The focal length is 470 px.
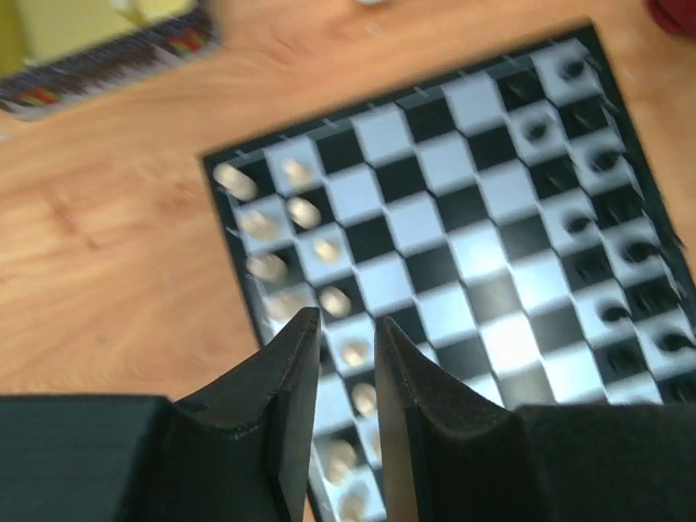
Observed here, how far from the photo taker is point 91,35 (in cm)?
34.7

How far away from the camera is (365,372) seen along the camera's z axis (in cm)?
30.8

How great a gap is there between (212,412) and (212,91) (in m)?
0.319

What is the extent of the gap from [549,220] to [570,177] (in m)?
0.031

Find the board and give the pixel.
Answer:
(487,272)

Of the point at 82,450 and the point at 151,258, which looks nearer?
the point at 82,450

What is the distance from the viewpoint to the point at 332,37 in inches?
13.36

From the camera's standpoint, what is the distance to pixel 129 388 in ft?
1.097

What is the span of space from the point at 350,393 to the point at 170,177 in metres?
0.200

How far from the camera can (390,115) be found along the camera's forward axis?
31.7 cm

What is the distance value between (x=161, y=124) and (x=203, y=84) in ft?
0.141

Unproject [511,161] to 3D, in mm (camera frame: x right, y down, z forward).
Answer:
(108, -66, 310)

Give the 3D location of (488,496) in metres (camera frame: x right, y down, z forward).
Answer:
(0.012, 0.020, 0.040)

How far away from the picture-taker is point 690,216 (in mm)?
318

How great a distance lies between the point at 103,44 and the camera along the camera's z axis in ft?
0.965

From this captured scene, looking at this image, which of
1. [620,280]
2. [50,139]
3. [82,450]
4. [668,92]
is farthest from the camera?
[50,139]

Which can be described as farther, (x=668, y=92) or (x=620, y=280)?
(x=668, y=92)

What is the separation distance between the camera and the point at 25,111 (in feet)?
1.097
